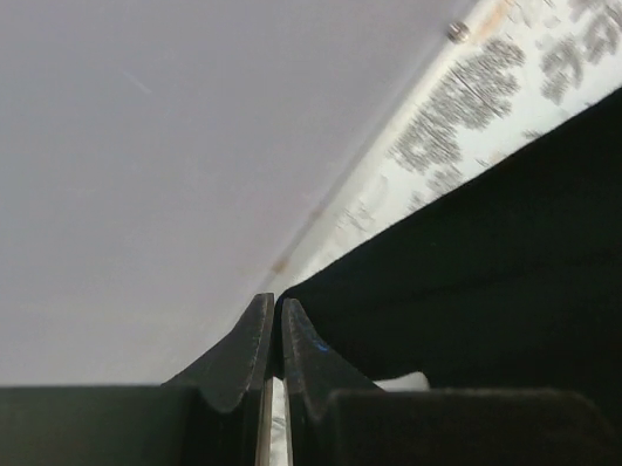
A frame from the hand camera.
Camera-to-point at (596, 314) range?
A) 12.0 centimetres
B) 19.3 centimetres
Answer: B) 19.3 centimetres
Estimate the camera's range to the point at (75, 290).
A) 96.0 centimetres
B) 23.4 centimetres
C) 194.4 centimetres
D) 47.4 centimetres
Answer: B) 23.4 centimetres
Is the point at (417, 43) nearer than 10 centimetres to the camera or not?
A) Yes
B) No
Answer: B) No
depth check: the point at (258, 253) beyond the point at (76, 7)?
A) No
B) Yes
Answer: B) Yes
Which is farther from the spot the photo was taken from, the point at (390, 127) or the point at (115, 241)?
A) the point at (390, 127)
B) the point at (115, 241)
Answer: A) the point at (390, 127)
